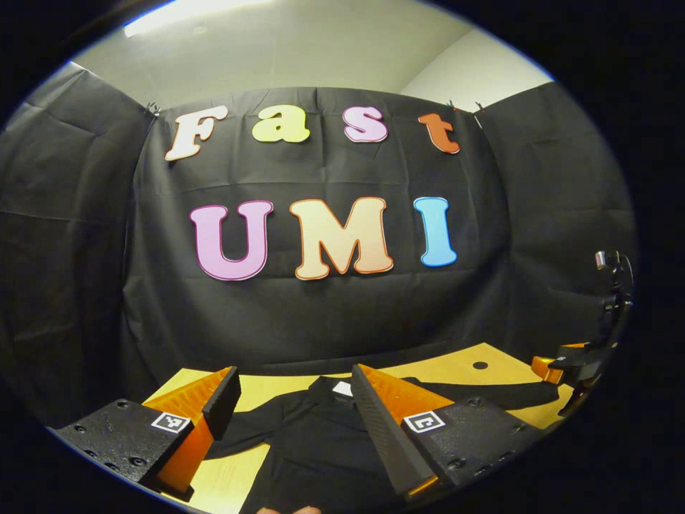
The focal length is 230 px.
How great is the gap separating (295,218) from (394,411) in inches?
26.53

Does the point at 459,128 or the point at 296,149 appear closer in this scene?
the point at 296,149

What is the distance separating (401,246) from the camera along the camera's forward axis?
756 millimetres

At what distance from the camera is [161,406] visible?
0.055 m

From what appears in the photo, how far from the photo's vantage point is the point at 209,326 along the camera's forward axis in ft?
2.155

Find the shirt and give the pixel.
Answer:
[305,435]

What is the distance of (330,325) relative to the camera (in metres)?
0.726

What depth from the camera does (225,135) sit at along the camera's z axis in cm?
65.4

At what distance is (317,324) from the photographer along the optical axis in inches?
28.29

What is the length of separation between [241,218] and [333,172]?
35.3 cm

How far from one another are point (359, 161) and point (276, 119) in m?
0.367

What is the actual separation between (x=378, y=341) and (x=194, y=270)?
2.316 feet

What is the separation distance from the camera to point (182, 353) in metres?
0.640

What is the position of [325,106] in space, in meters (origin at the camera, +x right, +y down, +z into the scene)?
(-0.030, -0.684, 0.719)

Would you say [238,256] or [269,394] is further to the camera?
[238,256]

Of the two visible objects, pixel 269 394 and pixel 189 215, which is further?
pixel 189 215

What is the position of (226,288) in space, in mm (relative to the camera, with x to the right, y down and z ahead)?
(-375, 117, 664)

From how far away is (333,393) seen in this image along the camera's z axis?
405 millimetres
